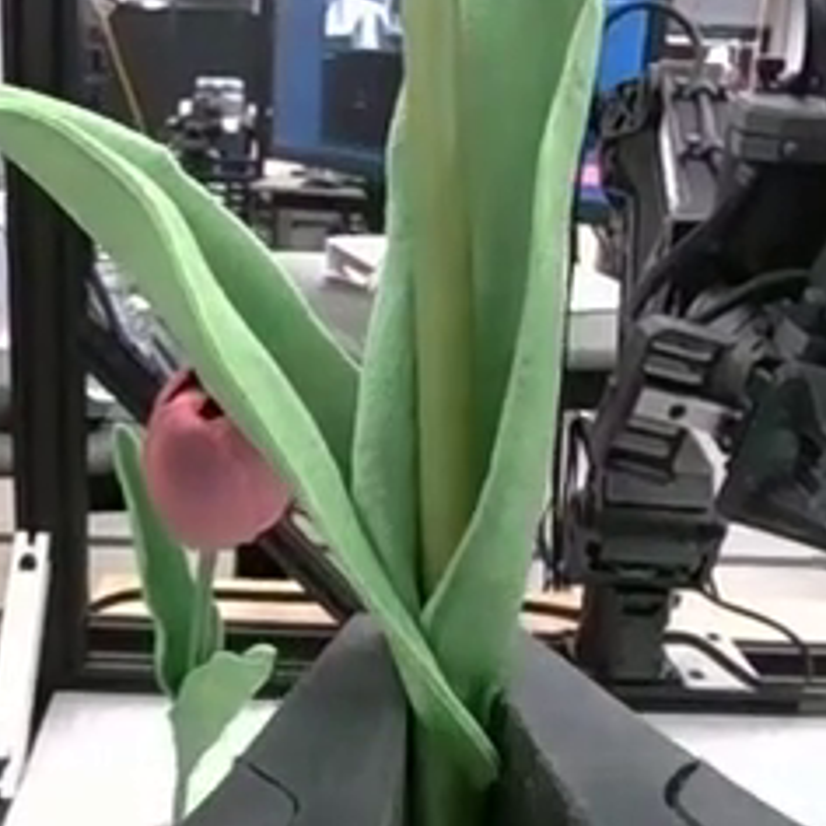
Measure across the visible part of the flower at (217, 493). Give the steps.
True size: about 3.3 cm
Opposite edges: (151, 416), (255, 538)
Size in the image = sqrt((255 - 151)^2 + (538 - 416)^2) = 160 px
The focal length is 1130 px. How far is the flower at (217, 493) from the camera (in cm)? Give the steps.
Depth = focal length * true size / size in the image = 1130 * 3.3 / 160 = 23.3 cm
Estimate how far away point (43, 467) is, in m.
0.655
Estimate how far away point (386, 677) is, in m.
0.089
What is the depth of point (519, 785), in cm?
8.5
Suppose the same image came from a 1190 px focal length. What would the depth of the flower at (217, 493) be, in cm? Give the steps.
Depth = focal length * true size / size in the image = 1190 * 3.3 / 160 = 24.5 cm
